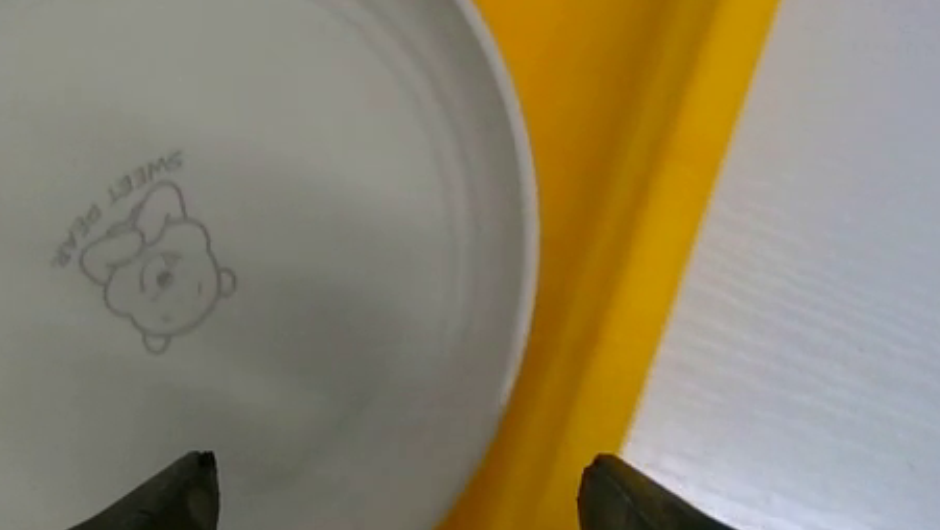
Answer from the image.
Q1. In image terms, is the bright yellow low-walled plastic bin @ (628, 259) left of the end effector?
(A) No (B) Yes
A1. (A)

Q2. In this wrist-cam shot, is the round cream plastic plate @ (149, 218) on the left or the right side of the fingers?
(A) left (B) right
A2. (A)

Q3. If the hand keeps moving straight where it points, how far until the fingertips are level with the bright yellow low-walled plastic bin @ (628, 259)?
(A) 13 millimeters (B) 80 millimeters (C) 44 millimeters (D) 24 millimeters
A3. (C)

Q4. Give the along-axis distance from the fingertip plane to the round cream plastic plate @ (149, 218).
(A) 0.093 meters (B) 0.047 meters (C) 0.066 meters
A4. (A)

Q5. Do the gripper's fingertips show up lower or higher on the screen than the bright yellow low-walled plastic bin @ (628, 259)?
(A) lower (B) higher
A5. (A)

